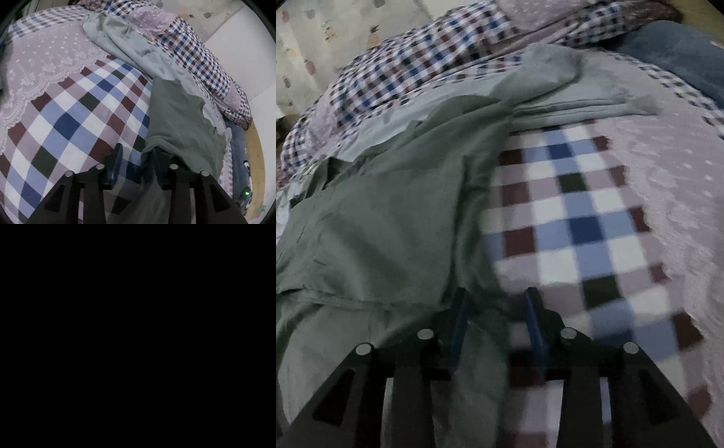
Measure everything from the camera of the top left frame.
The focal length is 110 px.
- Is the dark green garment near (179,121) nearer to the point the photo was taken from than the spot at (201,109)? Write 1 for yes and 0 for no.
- 1
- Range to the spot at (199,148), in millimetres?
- approx. 220 mm
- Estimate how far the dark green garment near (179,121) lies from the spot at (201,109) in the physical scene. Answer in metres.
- approx. 0.153 m
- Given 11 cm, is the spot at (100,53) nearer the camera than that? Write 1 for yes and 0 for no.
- 0
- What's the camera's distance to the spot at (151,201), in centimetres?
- approx. 10.9 cm
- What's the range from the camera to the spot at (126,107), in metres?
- approx. 0.174 m
